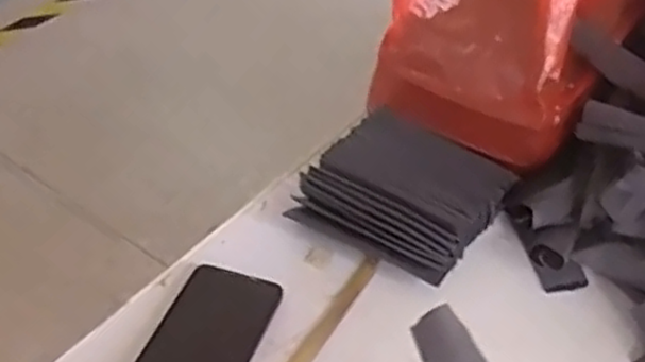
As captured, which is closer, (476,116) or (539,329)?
(539,329)

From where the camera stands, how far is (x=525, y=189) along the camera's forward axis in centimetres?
69.5

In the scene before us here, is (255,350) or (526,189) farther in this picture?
(526,189)

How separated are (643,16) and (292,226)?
400mm

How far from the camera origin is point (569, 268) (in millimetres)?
668

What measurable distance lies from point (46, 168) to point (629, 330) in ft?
4.75

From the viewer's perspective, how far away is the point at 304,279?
68.0cm

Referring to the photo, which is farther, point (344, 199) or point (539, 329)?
point (344, 199)

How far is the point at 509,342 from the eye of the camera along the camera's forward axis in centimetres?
63.0

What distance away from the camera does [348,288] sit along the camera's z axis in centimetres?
67.1

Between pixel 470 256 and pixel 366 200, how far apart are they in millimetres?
105

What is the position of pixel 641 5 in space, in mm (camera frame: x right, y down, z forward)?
(310, -171, 742)

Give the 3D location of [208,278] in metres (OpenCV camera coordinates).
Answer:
(-0.092, 0.081, 0.672)

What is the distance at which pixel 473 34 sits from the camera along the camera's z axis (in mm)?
692

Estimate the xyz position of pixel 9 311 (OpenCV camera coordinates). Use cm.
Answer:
(-58.4, 24.7, 157.8)

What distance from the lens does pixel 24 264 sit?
1.63 m

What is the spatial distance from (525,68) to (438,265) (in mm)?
186

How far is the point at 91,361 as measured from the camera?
2.040ft

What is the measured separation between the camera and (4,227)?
67.01 inches

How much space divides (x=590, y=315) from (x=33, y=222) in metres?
1.31

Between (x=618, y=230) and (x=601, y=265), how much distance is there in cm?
3.3
